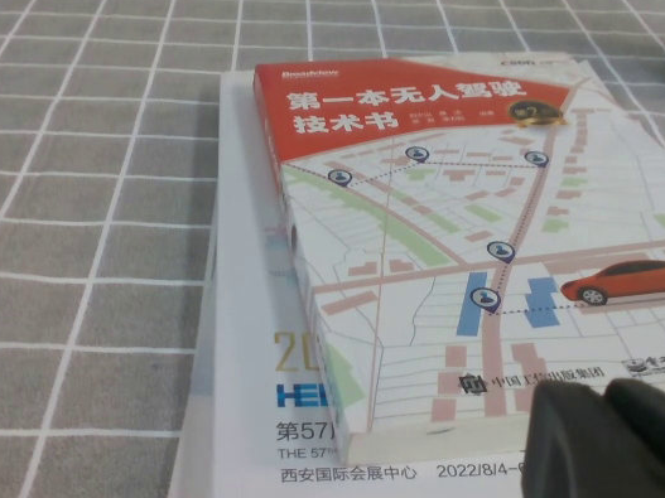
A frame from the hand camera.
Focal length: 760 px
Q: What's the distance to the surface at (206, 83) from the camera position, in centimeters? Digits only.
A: 47.1
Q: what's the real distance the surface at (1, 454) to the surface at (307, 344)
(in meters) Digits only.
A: 0.112
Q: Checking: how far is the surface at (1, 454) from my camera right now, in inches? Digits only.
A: 10.1
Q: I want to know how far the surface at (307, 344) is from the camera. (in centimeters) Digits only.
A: 27.8
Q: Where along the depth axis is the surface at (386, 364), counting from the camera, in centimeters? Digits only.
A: 25.0
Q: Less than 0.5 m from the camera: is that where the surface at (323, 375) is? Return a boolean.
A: True
